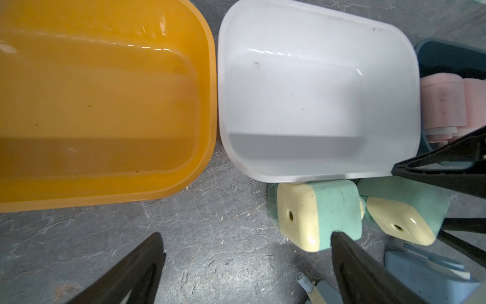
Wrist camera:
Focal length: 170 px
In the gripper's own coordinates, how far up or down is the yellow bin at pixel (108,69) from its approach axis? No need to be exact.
up 8 cm
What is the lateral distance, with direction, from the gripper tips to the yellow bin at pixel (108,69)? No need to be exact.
left 14 cm
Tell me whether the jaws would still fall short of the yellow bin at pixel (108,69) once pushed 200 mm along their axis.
no
